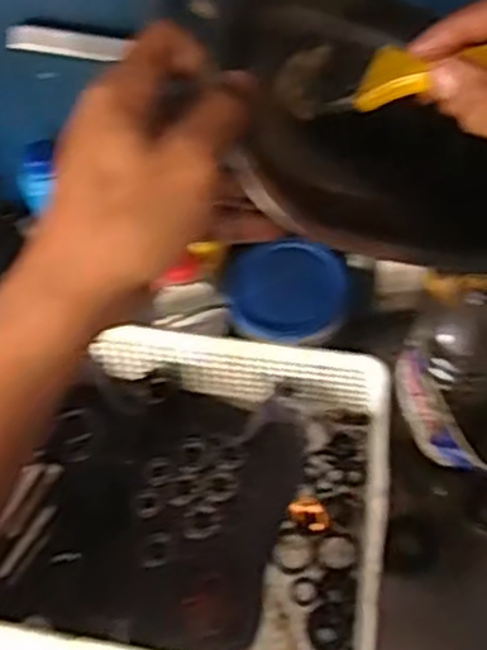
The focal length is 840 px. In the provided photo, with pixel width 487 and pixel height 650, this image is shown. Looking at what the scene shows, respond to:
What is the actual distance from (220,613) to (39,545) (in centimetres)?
15.2

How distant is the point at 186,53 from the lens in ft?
1.205

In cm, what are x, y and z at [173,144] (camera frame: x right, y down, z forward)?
(-2.7, -7.1, 32.7)

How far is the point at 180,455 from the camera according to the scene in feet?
2.403

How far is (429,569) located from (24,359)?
46.8 cm

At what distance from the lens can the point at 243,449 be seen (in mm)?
730

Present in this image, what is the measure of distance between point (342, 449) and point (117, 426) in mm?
194

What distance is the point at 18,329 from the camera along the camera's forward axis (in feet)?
1.025

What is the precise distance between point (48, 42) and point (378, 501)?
1.454 feet

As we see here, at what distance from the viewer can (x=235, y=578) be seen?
2.183 ft

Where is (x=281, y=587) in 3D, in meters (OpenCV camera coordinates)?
(0.031, 0.194, 0.670)

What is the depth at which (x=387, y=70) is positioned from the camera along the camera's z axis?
367 mm

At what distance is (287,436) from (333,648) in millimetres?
163

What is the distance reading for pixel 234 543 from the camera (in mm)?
683

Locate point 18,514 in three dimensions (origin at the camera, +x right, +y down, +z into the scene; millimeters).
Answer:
(-174, 144, 707)

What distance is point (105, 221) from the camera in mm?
317

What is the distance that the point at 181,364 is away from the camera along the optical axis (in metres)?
0.743
